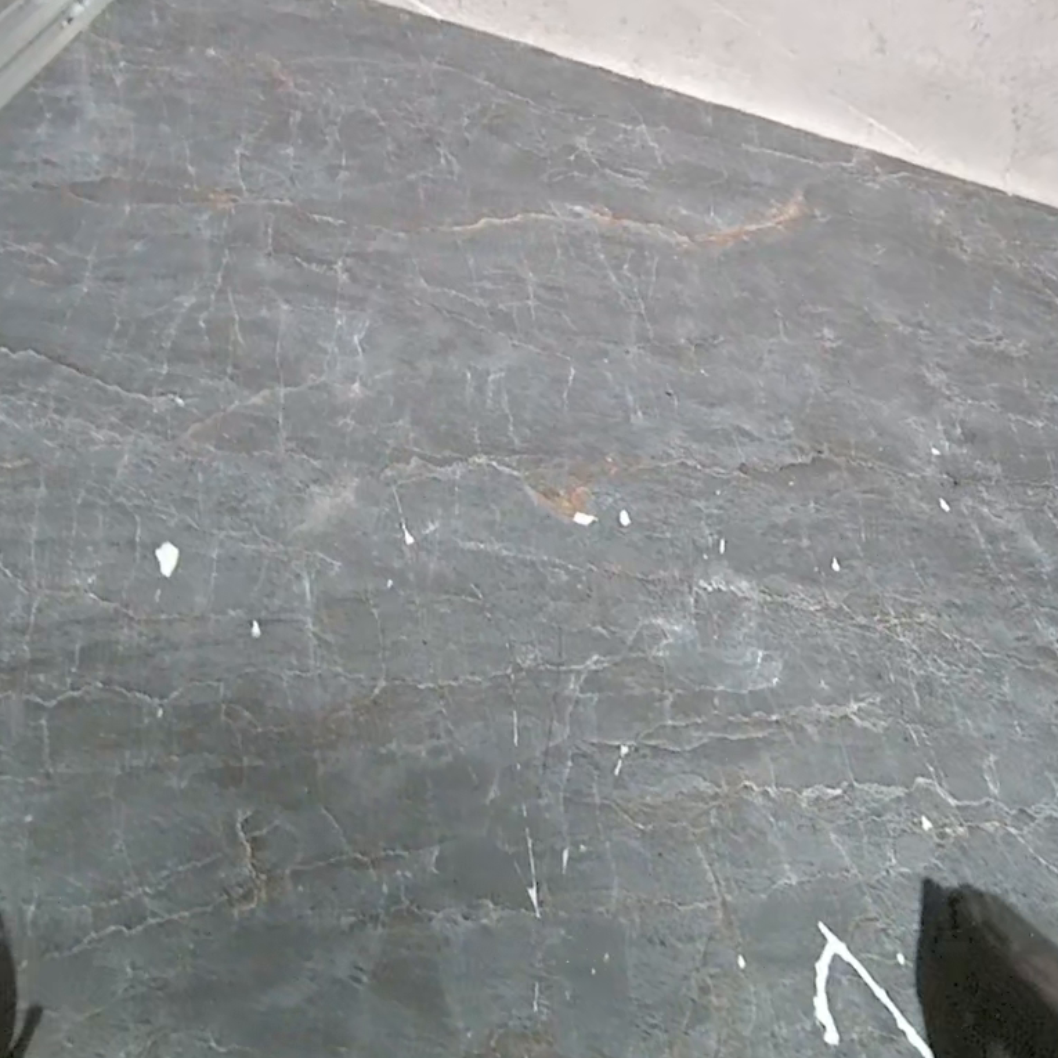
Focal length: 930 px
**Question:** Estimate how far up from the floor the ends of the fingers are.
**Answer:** 0.137 meters.

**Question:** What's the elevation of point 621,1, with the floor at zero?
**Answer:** 0.020 meters.

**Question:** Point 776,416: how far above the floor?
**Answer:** 0.000 meters.

